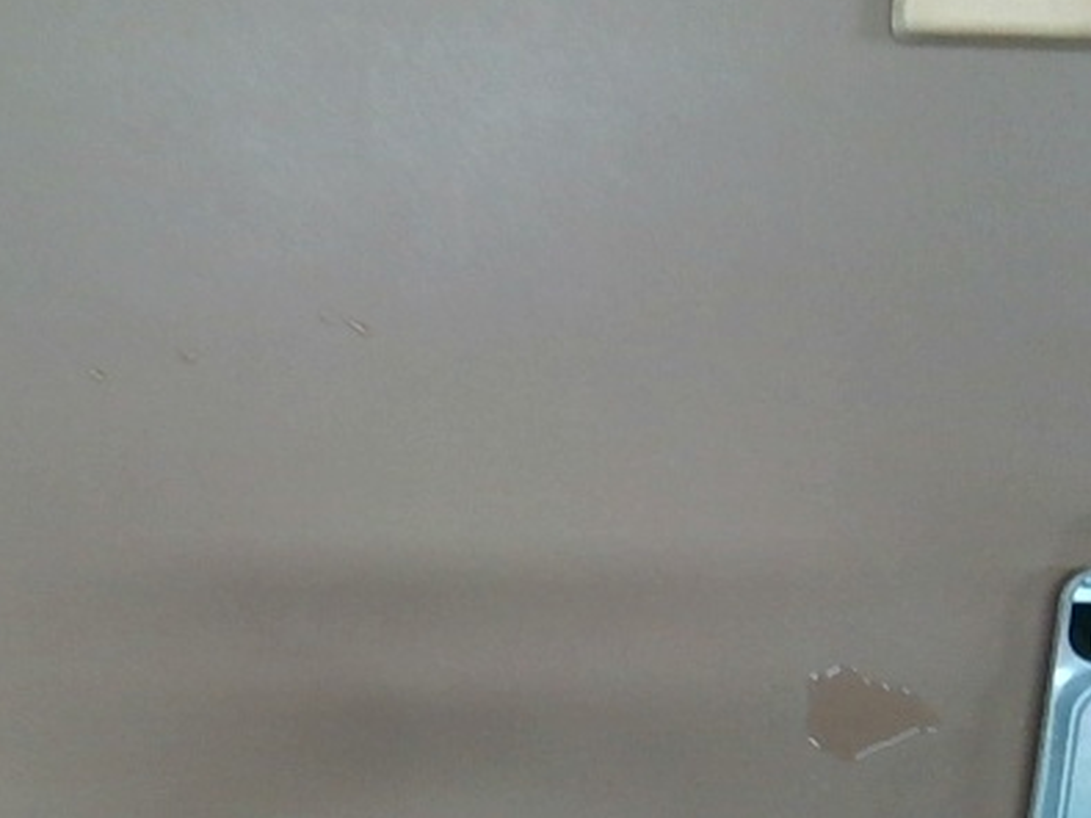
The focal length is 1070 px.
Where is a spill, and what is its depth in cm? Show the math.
Pixel: (857, 717)
Edges: (852, 761), (881, 683)
Size in the image = √((881 − 852)² + (761 − 683)²) = 83 px
Actual size ≈ 4.5 cm
Depth = focal length × actual size ÷ size in the image = 1070 × 4.5 ÷ 83 = 58.0 cm
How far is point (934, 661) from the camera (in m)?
0.560
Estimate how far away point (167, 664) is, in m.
0.562
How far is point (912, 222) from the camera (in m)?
0.521
